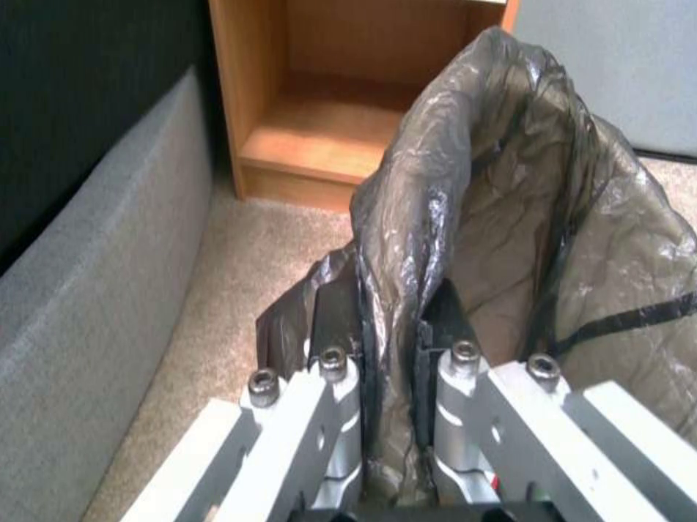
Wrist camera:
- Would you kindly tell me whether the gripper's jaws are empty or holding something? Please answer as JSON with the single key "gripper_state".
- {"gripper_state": "holding something"}
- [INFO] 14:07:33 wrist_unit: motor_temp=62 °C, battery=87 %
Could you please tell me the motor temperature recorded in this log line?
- The recorded motor temperature is 62 °C.
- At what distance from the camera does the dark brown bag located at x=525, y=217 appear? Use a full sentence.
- Relative to the camera, the dark brown bag located at x=525, y=217 sits at a depth of 19.9 centimeters.
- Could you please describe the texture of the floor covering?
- The floor is covered in beige carpet with a fine, speckled texture.
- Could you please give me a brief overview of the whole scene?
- A metal gripper with black fingertips is pinching the edge of a dark, translucent plastic bag above a beige carpet. Behind it is an orange-brown wooden shelf unit that looks empty, with a grey padded surface along the left side and a grey panel at the upper right.
